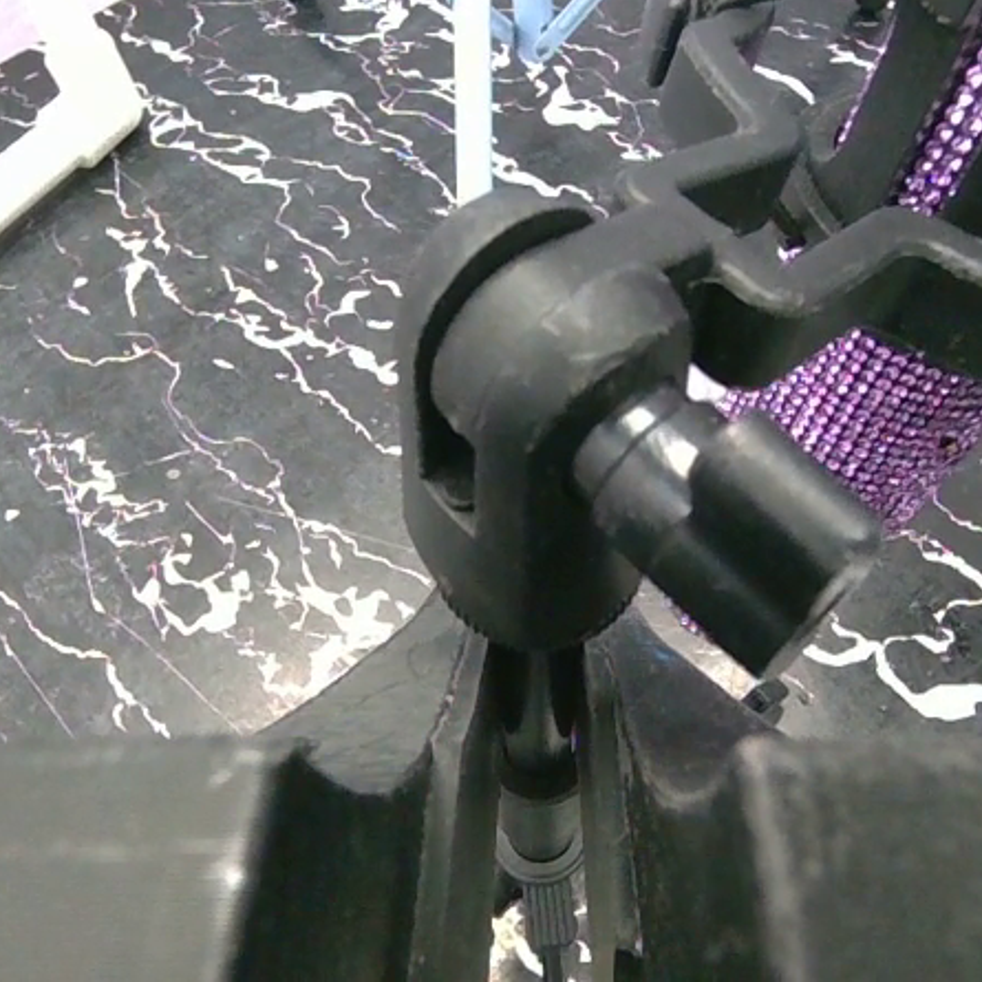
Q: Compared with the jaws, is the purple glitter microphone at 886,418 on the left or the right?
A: right
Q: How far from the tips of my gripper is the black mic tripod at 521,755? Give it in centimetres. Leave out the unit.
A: 4.2
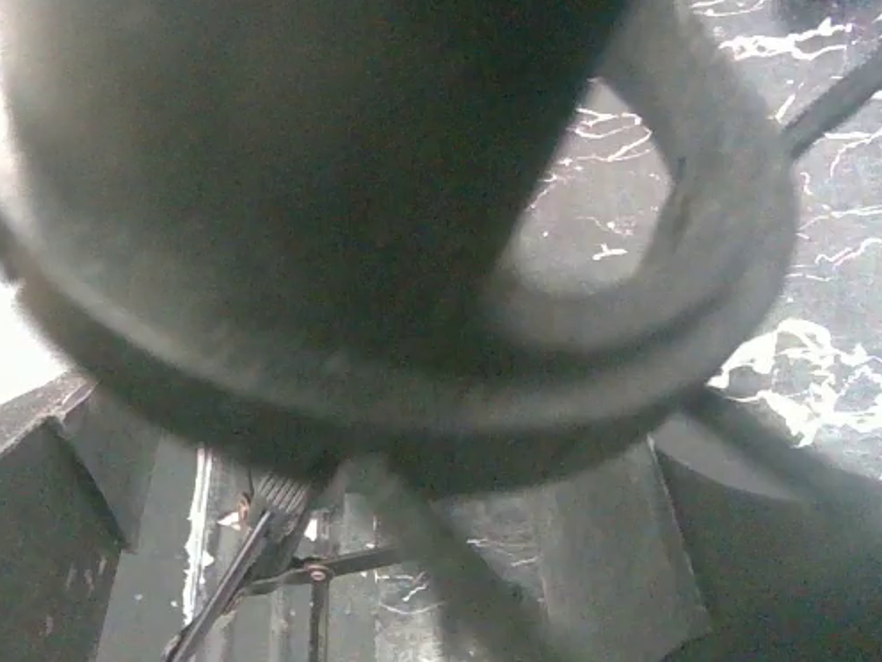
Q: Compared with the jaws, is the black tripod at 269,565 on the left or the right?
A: left
